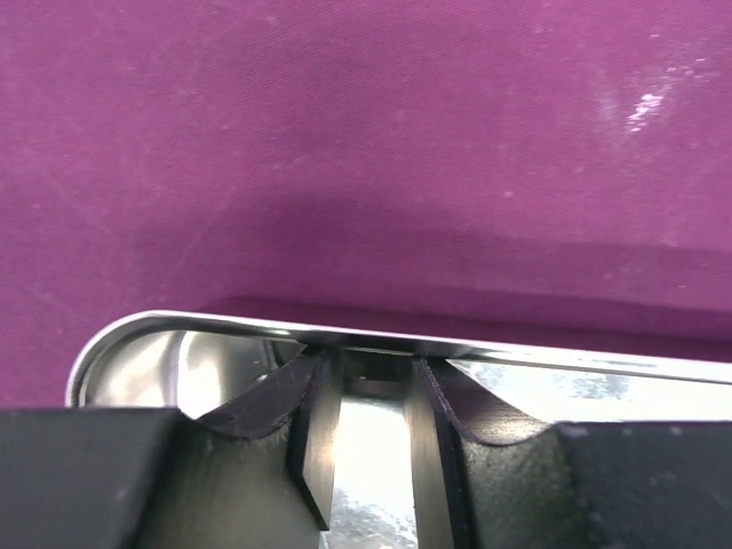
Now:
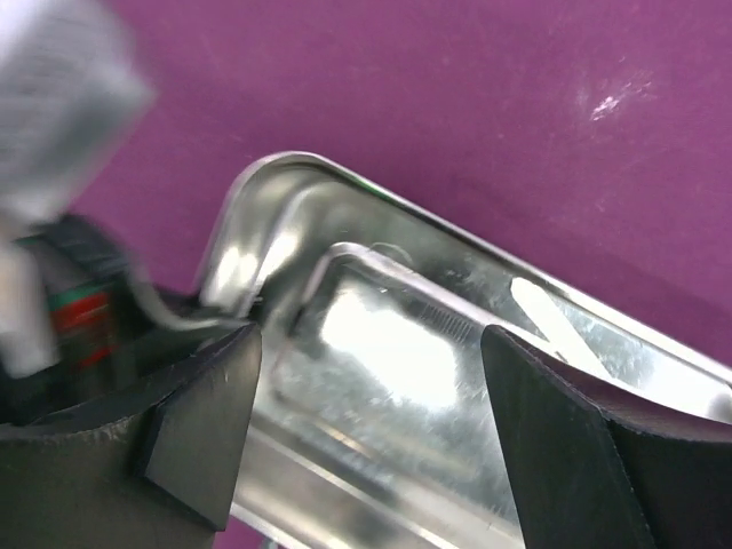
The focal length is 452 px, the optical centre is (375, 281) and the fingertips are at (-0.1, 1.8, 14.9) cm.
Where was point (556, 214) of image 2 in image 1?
[612, 268]
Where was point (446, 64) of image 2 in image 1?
[402, 121]
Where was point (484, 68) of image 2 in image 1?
[456, 109]
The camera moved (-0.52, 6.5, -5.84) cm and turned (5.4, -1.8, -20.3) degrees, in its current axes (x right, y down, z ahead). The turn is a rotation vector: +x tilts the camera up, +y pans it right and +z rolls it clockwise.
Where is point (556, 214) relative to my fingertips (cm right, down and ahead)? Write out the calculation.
Same point in image 1: (612, 268)
Lens distortion: small
Without the rotation = (612, 268) rotated by (-5.4, 1.8, 20.3) degrees = (615, 398)
Disparity in y = 398 − 214 = 184 px
Pixels from centre = 398 − 281 = 117 px
Depth = (focal length × move down − pixels from centre × move ahead) / disparity = (452 × 6.5 − 117 × (-5.84)) / 184 = (2938 − (-683.28)) / 184 = 3621.28 / 184 = 19.7 cm
Right of the camera = (x − centre x) × depth / focal length = (556 − 375) × 19.7 / 452 = 7.9 cm
Down from the camera = (y − centre y) × depth / focal length = (214 − 281) × 19.7 / 452 = -2.9 cm
From the fingertips = (right, down, depth) − fingertips = (7.9, -2.9, 19.7) − (-0.1, 1.8, 14.9) = (8.0, -4.7, 4.8) cm
Between the fingers? no
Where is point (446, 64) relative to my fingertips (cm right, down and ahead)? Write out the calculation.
Same point in image 1: (402, 121)
Lens distortion: small
Without the rotation = (402, 121) rotated by (-5.4, 1.8, 20.3) degrees = (460, 187)
Disparity in y = 187 − 64 = 123 px
Pixels from centre = 187 − 281 = -94 px
Depth = (focal length × move down − pixels from centre × move ahead) / disparity = (452 × 6.5 − (-94) × (-5.84)) / 123 = (2938 − 548.96) / 123 = 2389.04 / 123 = 19.4 cm
Right of the camera = (x − centre x) × depth / focal length = (446 − 375) × 19.4 / 452 = 3.0 cm
Down from the camera = (y − centre y) × depth / focal length = (64 − 281) × 19.4 / 452 = -9.3 cm
From the fingertips = (right, down, depth) − fingertips = (3.0, -9.3, 19.4) − (-0.1, 1.8, 14.9) = (3.1, -11.1, 4.5) cm
Between the fingers? no
